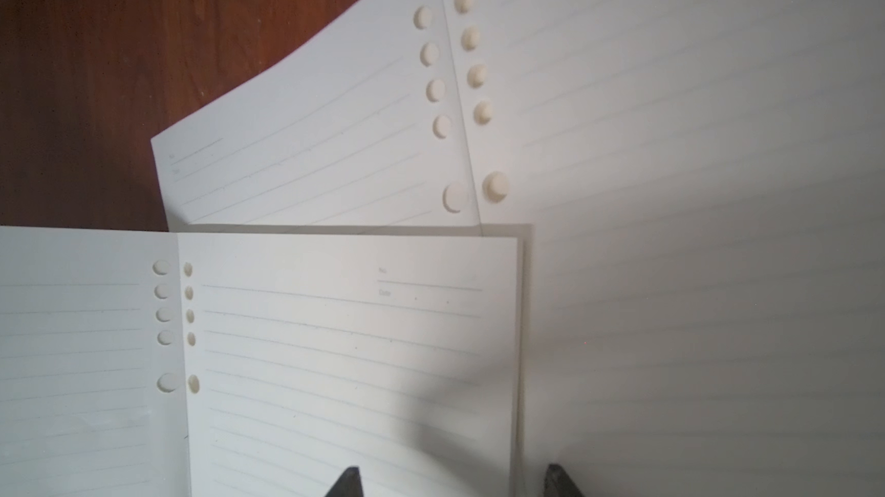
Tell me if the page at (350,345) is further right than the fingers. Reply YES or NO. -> NO
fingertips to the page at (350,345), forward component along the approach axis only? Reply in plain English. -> For the fingertips to be even with the page at (350,345), the arm must advance 3.3 cm.
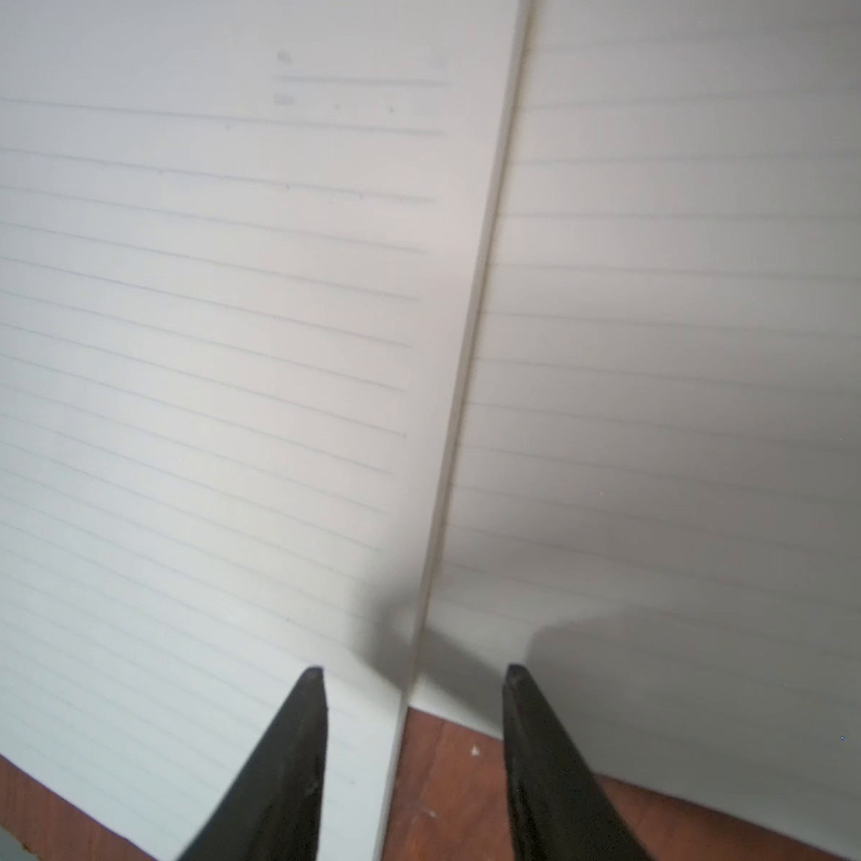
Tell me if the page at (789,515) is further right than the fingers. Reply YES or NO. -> YES
